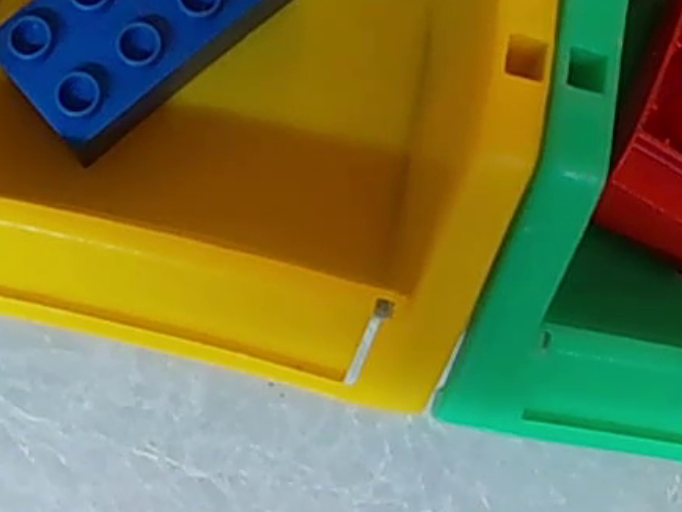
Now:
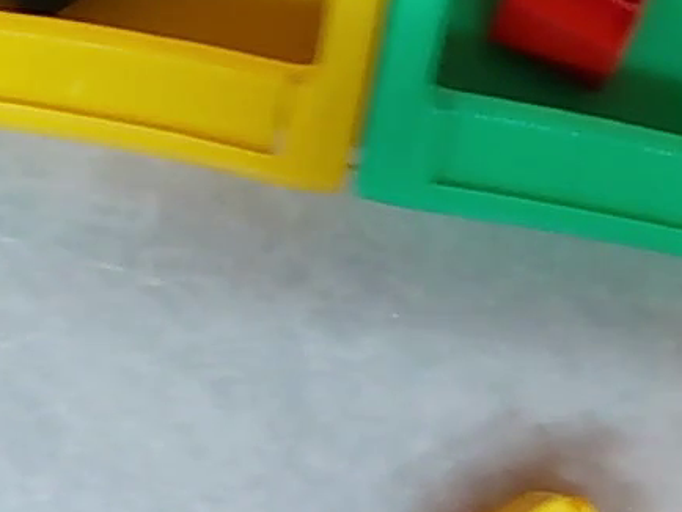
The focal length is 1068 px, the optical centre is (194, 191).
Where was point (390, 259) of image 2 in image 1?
[456, 455]
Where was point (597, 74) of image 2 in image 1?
out of view
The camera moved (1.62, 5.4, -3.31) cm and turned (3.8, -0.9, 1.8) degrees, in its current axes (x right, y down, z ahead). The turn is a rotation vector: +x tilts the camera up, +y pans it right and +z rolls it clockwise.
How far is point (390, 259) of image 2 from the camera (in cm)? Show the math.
Match in image 1: (456, 455)
Lens distortion: too large to triangulate
Depth ≈ 25.1 cm
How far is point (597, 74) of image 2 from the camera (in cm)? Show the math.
Match in image 1: out of view, so can't triangulate
Depth ≈ 24.1 cm
